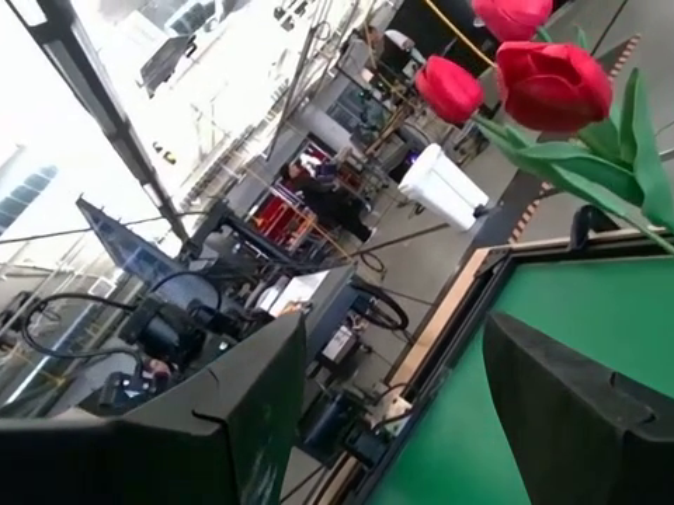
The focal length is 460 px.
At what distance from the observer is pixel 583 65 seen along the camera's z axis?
0.468 feet

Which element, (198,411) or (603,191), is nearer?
(198,411)

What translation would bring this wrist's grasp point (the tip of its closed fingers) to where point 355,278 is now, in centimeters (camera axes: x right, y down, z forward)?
(3.6, 4.9, 107.4)

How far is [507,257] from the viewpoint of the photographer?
2.380 feet

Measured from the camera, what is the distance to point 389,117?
16.055 ft

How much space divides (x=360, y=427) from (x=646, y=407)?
639 mm

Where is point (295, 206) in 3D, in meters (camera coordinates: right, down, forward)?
(-0.433, -0.483, 4.822)

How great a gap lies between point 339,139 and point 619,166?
4.799 meters

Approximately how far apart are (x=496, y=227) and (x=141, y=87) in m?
2.918

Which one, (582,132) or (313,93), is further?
(313,93)

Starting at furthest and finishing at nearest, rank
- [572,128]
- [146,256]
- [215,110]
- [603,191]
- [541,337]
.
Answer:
[215,110] > [146,256] > [603,191] > [572,128] > [541,337]

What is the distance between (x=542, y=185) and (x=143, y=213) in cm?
334.1

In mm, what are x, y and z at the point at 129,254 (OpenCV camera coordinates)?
(-518, 5, 1149)

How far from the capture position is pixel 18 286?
429.3 centimetres

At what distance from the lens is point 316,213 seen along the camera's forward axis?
488.0 cm

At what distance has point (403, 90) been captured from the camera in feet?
15.505

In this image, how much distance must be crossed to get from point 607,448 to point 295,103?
4.936 meters

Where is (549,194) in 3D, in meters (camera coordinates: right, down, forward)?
(1.329, -0.364, 2.771)

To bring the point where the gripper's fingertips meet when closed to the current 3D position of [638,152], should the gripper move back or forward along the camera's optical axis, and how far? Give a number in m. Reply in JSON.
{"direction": "forward", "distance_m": 0.074}

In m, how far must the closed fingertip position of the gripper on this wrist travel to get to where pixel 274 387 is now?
0.040

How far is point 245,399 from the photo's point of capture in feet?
0.215

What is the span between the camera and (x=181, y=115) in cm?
430.4

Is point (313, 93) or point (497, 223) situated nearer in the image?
point (497, 223)

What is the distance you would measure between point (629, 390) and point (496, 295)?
676mm

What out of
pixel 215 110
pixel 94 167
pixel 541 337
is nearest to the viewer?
pixel 541 337

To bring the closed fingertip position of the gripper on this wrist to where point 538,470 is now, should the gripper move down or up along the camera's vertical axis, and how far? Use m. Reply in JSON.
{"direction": "down", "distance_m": 0.020}

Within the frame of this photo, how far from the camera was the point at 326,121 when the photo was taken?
4817mm
